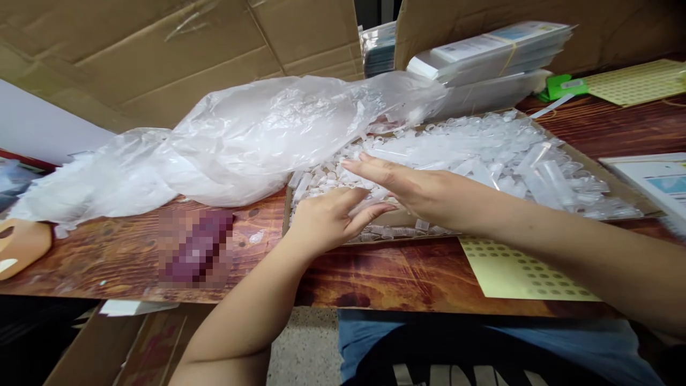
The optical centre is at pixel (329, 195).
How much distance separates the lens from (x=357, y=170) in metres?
0.153

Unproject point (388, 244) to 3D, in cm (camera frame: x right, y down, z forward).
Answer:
(9.0, 10.0, 26.3)

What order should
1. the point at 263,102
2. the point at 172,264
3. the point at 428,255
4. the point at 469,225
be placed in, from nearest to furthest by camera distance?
1. the point at 469,225
2. the point at 263,102
3. the point at 428,255
4. the point at 172,264

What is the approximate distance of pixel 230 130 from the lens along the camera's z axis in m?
0.196

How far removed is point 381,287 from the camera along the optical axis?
232 millimetres

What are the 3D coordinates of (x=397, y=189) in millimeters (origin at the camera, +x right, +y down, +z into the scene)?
(58, -7, 145)

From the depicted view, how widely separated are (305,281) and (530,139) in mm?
448

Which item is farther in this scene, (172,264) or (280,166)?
(172,264)

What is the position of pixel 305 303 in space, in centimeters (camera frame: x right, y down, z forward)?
(-3.4, 20.3, 24.4)

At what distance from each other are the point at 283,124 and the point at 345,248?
24.7 cm

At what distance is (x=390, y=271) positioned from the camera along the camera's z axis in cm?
24.0

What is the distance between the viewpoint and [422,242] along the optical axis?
0.829ft

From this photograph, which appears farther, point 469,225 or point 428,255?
point 428,255

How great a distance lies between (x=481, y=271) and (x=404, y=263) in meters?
0.091

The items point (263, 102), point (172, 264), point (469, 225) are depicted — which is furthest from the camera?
point (172, 264)

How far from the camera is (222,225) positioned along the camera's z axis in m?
0.373

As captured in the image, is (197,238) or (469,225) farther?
(197,238)

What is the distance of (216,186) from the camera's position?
30.9cm

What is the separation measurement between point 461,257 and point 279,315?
0.834 feet

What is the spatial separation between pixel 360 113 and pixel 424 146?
135 mm

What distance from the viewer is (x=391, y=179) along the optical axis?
0.465 feet

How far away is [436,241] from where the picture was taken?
0.815 ft

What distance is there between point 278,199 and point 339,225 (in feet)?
0.731
